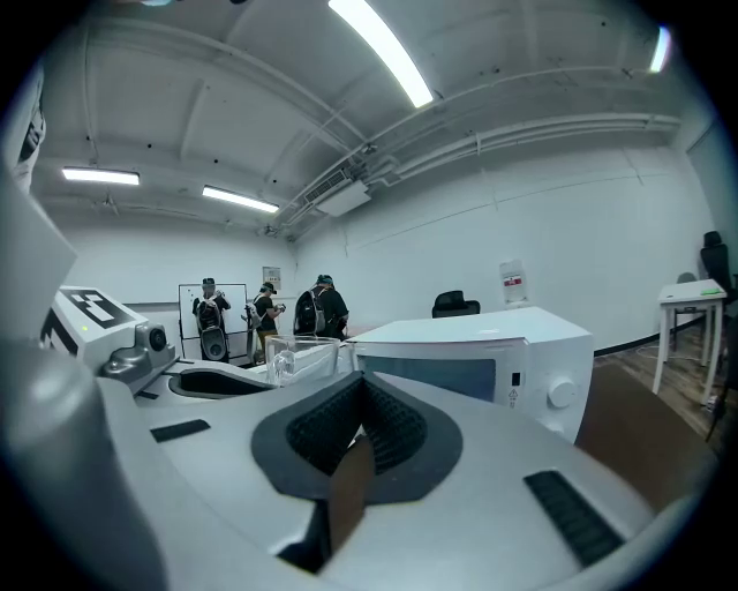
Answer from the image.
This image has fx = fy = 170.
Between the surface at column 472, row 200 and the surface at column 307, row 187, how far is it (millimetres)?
2380 millimetres
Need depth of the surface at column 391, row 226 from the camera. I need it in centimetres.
276.5 centimetres
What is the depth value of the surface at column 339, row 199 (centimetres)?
265.8 centimetres
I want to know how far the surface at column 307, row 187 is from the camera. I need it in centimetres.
235.7 centimetres
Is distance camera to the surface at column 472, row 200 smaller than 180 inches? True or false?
true
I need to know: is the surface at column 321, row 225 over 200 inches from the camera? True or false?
false
